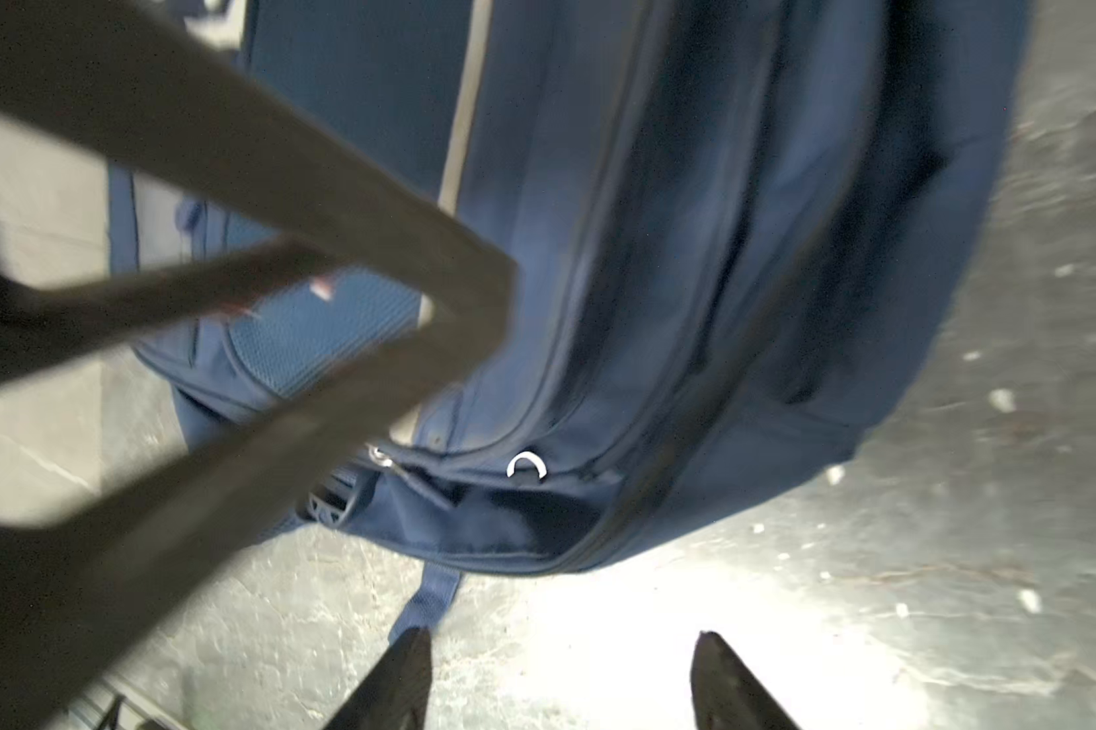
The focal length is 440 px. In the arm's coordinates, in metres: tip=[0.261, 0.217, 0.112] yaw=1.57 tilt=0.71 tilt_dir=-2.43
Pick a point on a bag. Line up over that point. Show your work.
Bag: pixel (724, 172)
Where the gripper would land: (678, 538)
Offset right in the image: about 0.030 m
Offset up in the image: about 0.106 m
Image right, in the arm's axes = (cos(yaw), sin(yaw)) = (cos(1.57), sin(1.57)) = (0.001, 1.000)
Image up, in the arm's axes = (-sin(yaw), cos(yaw)) = (-1.000, 0.001)
Move = offset right * image right + offset up * image up = 0.030 * (0.001, 1.000) + 0.106 * (-1.000, 0.001) = (-0.106, 0.030) m
Goal = tip + move = (0.261, 0.217) + (-0.106, 0.030) = (0.155, 0.247) m
Length of the move = sqrt((-0.106)^2 + 0.030^2) = 0.110 m
Lined up to begin with (within 0.02 m)? 0.110 >= 0.02, so no
